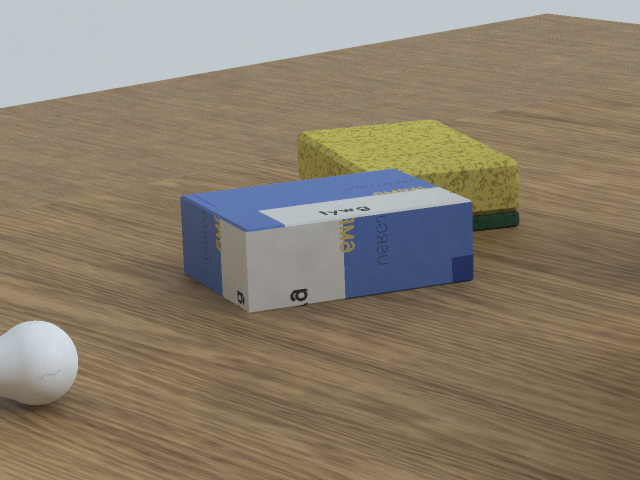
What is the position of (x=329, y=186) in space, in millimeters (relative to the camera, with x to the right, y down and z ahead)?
(3, -19, 841)

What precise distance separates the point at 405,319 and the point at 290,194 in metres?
0.08

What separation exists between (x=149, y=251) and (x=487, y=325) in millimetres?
168

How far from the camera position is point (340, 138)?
0.94 m

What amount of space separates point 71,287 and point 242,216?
0.243ft

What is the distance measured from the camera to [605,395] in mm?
686

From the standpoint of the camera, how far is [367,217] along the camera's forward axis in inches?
31.39

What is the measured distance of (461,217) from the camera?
81.2 centimetres

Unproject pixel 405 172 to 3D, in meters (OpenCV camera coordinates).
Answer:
(0.032, -0.025, 0.878)

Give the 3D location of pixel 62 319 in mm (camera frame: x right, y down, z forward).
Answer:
(-87, 27, 790)

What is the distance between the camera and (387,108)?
5.81 meters

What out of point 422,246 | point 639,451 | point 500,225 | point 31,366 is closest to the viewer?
point 639,451

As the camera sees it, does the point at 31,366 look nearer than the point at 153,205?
Yes

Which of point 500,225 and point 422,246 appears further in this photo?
point 500,225

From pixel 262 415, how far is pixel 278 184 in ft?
0.60

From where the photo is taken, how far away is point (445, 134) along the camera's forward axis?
3.093ft

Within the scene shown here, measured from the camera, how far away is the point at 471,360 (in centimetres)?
72.6

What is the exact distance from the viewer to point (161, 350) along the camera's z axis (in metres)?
0.75

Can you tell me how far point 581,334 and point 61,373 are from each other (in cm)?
17.2

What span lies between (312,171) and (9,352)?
27.9 centimetres

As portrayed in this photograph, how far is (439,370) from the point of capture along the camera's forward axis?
2.352ft

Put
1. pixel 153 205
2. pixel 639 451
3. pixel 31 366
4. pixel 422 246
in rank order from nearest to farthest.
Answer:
pixel 639 451, pixel 31 366, pixel 422 246, pixel 153 205
